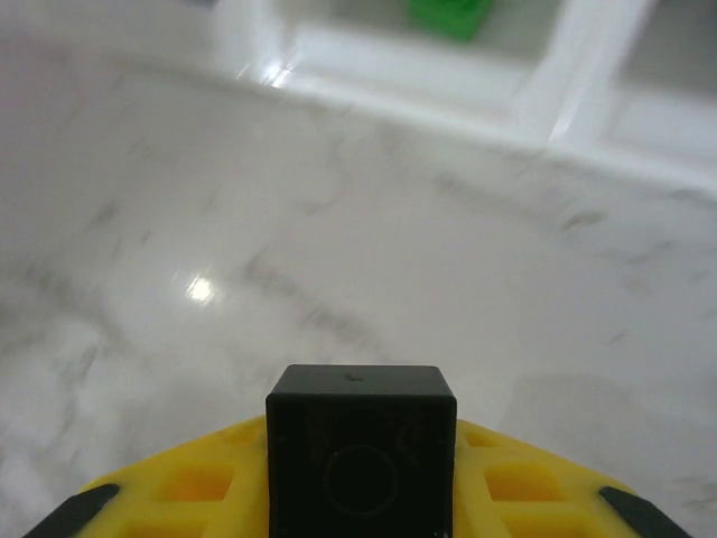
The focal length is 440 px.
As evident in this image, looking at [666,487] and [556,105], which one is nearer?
[666,487]

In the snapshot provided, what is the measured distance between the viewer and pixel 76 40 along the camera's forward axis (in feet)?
0.779

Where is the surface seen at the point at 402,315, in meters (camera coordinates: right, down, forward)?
(0.019, 0.018, 0.191)

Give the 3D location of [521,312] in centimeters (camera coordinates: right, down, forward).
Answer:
(6.8, 1.6, 18.3)

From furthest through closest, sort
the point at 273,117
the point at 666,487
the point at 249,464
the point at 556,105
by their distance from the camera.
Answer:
1. the point at 273,117
2. the point at 556,105
3. the point at 666,487
4. the point at 249,464

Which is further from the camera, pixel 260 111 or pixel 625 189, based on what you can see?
pixel 260 111

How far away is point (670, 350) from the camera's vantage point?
0.566 ft

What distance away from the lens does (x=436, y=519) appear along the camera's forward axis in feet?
0.225

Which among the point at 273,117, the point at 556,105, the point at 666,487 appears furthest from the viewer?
the point at 273,117

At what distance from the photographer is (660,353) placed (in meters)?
0.173

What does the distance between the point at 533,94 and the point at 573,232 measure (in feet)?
0.208

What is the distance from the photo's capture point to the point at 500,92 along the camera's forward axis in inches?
7.65

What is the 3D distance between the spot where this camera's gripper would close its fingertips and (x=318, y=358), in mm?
103

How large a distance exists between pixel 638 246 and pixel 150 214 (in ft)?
0.725

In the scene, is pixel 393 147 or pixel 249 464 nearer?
pixel 249 464

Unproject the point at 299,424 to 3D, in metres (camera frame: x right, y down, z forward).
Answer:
(-0.010, 0.025, 0.072)

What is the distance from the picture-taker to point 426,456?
72mm

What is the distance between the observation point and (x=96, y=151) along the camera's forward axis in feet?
0.743

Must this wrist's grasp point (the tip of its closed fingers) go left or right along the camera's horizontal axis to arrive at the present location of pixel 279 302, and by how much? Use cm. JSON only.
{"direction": "left", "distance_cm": 3.6}

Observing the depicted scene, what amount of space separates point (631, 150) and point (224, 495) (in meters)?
0.199

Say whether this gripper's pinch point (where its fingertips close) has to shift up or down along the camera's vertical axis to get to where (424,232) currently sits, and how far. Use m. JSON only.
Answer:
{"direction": "up", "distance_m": 0.054}

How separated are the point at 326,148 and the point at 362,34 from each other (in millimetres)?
57

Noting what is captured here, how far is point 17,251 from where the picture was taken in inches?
8.91

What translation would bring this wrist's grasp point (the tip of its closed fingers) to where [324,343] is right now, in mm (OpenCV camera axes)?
(-16, -5, 102)

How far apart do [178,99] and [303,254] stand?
0.106 meters

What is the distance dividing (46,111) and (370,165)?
0.180 m

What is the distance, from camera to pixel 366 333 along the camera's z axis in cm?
19.2
